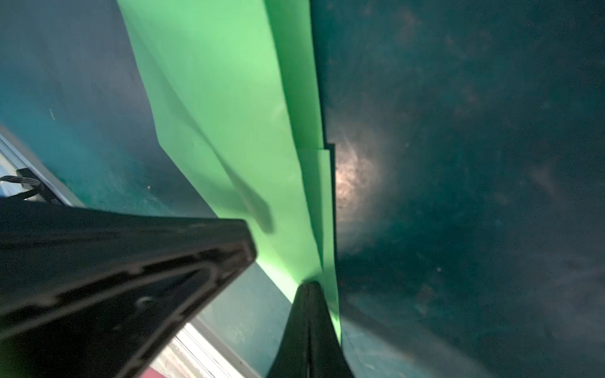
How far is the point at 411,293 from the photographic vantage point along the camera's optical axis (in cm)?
7.5

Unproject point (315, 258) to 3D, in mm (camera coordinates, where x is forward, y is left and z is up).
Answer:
(88, -5, -32)

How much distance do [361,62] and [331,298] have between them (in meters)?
0.09

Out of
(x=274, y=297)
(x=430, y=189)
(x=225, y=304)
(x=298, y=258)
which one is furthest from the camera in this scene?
(x=225, y=304)

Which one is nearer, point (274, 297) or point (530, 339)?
point (530, 339)

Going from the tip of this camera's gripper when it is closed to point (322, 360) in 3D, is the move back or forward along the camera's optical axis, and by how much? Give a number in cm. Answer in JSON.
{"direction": "back", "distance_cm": 3.5}

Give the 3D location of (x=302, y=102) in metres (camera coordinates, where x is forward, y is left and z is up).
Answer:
(0.071, 0.000, 0.023)

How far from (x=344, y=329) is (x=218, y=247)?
2.72 inches

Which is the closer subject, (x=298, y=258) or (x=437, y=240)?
(x=437, y=240)

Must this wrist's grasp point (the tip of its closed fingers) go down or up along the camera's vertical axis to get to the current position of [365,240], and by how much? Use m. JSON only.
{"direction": "up", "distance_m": 0.029}

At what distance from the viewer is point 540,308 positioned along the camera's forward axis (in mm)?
59

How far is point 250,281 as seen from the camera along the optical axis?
11.9 centimetres

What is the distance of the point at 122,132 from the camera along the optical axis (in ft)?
0.44

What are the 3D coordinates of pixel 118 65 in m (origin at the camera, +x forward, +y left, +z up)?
(0.114, 0.100, 0.055)

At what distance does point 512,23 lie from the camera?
4.5 centimetres

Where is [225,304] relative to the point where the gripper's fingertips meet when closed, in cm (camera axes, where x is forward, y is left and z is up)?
(4.6, 5.1, -2.9)

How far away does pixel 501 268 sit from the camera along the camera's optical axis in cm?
6.0

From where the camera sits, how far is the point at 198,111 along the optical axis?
0.09 m

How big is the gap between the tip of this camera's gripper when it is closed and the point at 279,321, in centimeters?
3.6

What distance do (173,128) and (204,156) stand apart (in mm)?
24

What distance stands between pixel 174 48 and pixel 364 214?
0.314 feet

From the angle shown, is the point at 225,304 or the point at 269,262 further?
the point at 225,304

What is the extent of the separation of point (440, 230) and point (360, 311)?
1.89 inches

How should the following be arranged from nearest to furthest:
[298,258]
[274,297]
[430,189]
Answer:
[430,189] → [298,258] → [274,297]

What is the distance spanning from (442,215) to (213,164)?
0.09m

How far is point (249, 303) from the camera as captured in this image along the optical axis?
0.13 m

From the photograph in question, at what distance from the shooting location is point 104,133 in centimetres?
14.5
